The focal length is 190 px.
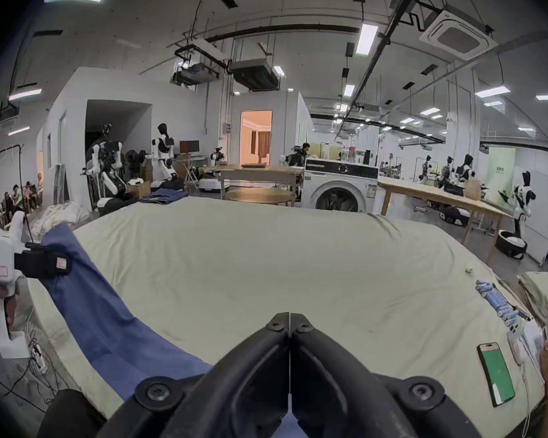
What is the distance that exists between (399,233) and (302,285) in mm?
605

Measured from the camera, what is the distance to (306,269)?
0.49m

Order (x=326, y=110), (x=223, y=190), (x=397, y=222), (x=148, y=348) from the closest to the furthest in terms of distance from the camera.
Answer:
(x=148, y=348) < (x=397, y=222) < (x=223, y=190) < (x=326, y=110)

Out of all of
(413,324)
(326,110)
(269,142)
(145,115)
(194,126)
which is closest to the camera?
(413,324)

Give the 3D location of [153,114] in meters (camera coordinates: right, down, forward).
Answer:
(-3.178, -2.754, 3.870)

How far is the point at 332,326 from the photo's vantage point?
30.7 cm

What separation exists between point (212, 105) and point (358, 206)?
19.749ft

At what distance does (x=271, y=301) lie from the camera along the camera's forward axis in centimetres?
37.5

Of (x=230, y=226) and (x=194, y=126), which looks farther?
(x=194, y=126)

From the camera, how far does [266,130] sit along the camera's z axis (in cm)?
639.4

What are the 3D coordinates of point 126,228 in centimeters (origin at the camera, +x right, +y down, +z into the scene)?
(-65.5, 3.1, 68.3)

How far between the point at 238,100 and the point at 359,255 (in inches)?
271.14

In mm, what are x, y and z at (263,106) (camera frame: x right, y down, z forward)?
(-400, -3812, 5722)

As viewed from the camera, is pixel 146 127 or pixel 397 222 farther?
pixel 146 127

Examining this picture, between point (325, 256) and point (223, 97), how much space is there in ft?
21.57

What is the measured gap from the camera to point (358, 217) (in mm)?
944

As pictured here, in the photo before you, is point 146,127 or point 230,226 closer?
point 230,226

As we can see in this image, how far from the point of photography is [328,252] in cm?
57.9

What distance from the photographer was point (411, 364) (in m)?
0.20

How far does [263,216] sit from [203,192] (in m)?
3.56

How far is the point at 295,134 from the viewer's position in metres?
5.96

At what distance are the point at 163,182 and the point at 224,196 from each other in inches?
86.31

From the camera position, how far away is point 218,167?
1.79 metres
